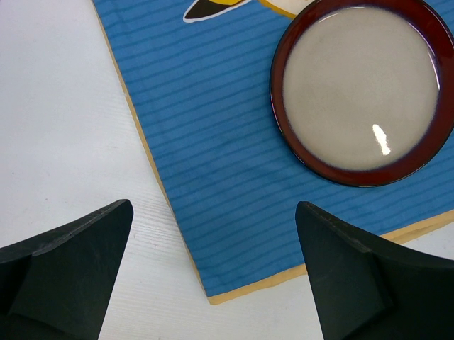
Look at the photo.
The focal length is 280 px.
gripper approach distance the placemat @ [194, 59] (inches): 7.4
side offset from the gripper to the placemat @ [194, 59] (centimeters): left 2.6
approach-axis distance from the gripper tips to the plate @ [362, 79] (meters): 0.183
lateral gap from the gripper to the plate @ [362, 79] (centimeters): right 15.1
